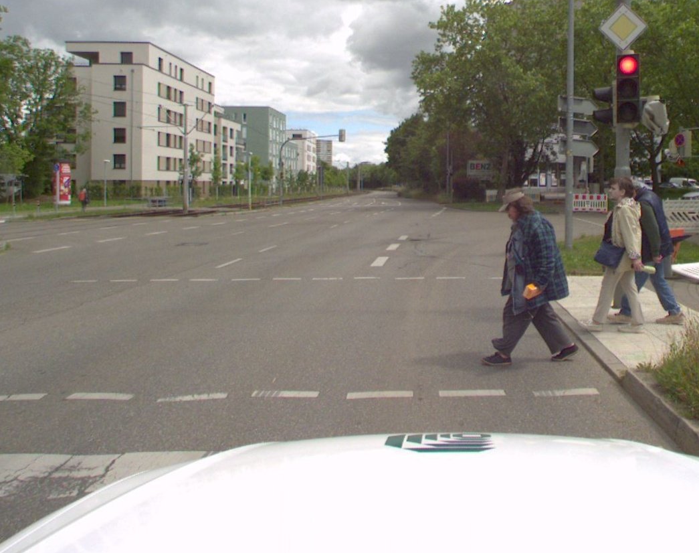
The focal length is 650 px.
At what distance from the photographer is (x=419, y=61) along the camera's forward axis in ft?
138

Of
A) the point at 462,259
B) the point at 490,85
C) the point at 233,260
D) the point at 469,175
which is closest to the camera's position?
the point at 462,259

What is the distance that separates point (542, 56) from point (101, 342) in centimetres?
3926

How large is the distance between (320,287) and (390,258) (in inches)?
156

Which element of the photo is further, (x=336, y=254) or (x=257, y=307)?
(x=336, y=254)

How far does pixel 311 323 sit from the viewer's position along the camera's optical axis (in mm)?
7688

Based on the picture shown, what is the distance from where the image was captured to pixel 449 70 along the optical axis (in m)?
39.9

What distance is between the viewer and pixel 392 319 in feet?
25.6

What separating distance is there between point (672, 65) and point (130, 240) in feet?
90.0

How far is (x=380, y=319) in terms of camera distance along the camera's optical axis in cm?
778

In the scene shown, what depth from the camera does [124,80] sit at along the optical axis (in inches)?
2868

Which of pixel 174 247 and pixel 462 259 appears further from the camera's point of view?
pixel 174 247

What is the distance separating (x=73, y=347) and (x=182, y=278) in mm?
4789

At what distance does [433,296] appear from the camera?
9.24 m

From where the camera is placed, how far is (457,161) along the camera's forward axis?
192ft

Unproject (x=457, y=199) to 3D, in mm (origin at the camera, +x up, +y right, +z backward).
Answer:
(6189, 9029, -52341)

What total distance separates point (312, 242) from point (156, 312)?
9918 mm

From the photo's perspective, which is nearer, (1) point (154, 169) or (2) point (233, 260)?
(2) point (233, 260)

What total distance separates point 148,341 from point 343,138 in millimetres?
47081

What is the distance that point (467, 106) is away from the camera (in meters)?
40.4

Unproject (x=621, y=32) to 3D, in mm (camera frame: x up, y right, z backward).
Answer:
(2879, 3286, -7198)

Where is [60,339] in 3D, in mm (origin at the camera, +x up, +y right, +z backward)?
(-602, -2968, -7383)

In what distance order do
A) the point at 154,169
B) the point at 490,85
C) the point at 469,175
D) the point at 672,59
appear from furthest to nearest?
the point at 154,169, the point at 469,175, the point at 490,85, the point at 672,59
